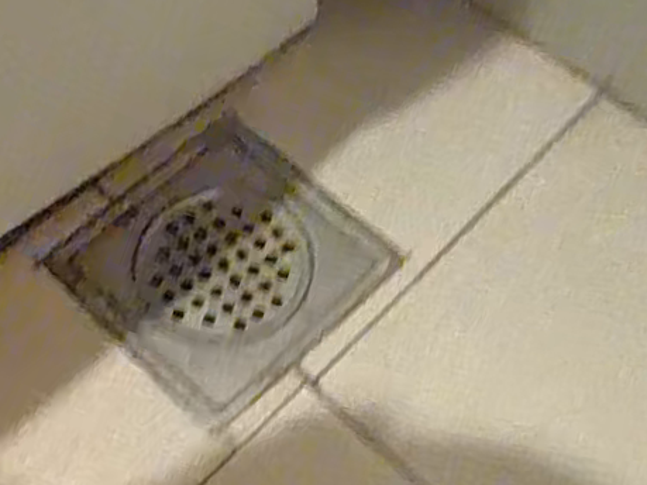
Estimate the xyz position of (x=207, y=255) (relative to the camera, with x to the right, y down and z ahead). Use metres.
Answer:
(-0.072, 0.008, 0.540)

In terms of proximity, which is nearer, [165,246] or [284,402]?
[284,402]

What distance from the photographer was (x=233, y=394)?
48.8 cm

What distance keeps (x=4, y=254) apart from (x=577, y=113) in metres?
0.38

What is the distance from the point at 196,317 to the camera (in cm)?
52.1

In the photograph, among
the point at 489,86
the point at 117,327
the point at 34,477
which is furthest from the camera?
the point at 489,86

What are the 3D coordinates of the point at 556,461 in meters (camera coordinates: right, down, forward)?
(0.123, 0.116, 0.463)

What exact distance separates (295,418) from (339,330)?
60mm

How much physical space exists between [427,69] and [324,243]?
0.513ft

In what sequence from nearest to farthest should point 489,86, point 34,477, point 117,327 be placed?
point 34,477 < point 117,327 < point 489,86

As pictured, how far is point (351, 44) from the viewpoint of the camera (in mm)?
618

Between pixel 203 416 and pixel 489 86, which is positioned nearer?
pixel 203 416

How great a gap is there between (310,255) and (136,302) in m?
0.11

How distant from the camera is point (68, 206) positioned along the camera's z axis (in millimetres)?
534

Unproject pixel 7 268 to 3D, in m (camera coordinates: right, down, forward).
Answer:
(-0.187, 0.015, 0.510)

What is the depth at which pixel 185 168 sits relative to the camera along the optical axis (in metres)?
0.56

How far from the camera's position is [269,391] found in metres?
0.49

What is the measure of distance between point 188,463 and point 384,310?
14.5 cm

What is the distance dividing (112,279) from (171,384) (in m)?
0.08

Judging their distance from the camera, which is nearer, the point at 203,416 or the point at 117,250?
the point at 203,416

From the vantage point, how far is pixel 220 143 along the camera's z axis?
57.3cm

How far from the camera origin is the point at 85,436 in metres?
0.47

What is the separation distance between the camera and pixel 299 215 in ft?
1.80
